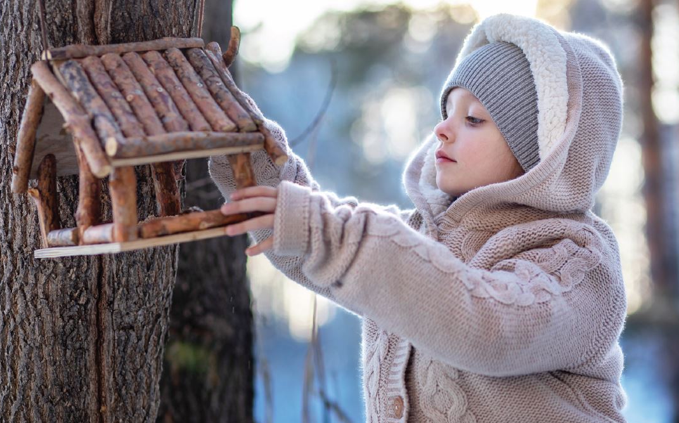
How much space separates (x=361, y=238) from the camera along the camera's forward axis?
1424 millimetres

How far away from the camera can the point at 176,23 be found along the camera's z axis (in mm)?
1670

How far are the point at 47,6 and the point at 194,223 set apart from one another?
1.92 feet

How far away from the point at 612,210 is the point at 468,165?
9915mm

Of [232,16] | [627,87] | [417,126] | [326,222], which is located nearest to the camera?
[326,222]

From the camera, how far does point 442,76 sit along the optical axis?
1156 centimetres

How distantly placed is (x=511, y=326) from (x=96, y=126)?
0.83 meters

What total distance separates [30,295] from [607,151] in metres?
1.33

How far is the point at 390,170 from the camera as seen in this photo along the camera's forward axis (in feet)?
44.3

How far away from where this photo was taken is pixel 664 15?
8.97m

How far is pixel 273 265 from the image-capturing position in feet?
6.02

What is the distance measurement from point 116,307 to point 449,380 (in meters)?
0.75

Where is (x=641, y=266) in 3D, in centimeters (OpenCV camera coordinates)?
(417, 75, 1077)

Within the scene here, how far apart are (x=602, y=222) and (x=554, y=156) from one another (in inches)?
11.5

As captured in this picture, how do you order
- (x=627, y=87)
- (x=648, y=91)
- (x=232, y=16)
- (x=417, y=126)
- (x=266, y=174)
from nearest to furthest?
1. (x=266, y=174)
2. (x=232, y=16)
3. (x=648, y=91)
4. (x=627, y=87)
5. (x=417, y=126)

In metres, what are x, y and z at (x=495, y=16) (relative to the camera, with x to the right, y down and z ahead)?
(0.39, -0.48, 1.92)

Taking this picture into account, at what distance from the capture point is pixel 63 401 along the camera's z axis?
5.57 feet

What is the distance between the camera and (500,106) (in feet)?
5.89

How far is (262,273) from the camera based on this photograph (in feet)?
34.8

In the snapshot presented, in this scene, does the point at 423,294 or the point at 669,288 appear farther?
the point at 669,288

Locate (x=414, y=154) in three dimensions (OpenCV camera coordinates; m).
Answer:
(0.21, -0.16, 2.13)

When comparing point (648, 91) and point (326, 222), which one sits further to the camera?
point (648, 91)

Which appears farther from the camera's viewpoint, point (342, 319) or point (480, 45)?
point (342, 319)
